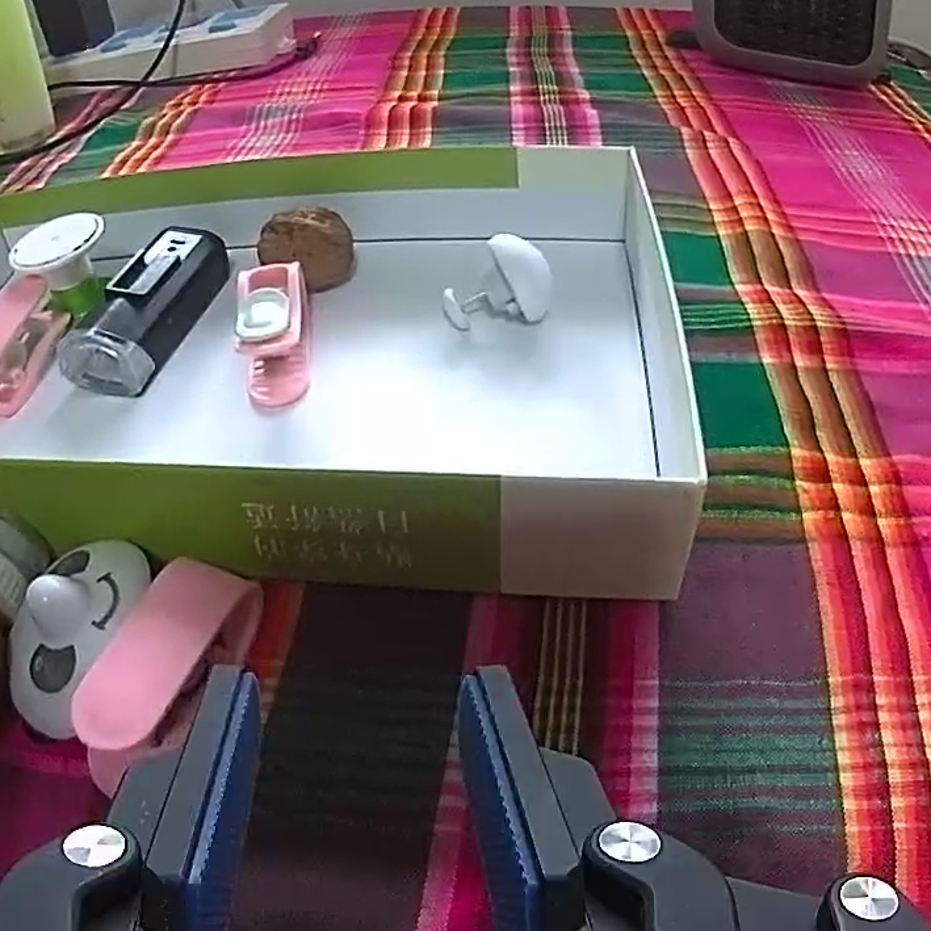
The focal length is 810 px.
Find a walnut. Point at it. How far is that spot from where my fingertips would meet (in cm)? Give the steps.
Where the fingertips would meet: at (356, 712), depth: about 12.9 cm
Walnut: at (317, 238), depth: about 24.1 cm
Ahead = object depth - fingertip depth = 24.1 - 12.9 = 11.2 cm
Right of the fingertips: about -1.1 cm
Down from the fingertips: about -11.4 cm
Distance = sqrt(ahead^2 + right^2 + down^2) = sqrt(11.2^2 + (-1.1)^2 + (-11.4)^2) = 16.0 cm
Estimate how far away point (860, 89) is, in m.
0.358
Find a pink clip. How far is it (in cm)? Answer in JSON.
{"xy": [273, 332], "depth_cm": 20.6}
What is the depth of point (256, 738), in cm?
10.9
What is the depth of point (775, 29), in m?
0.346
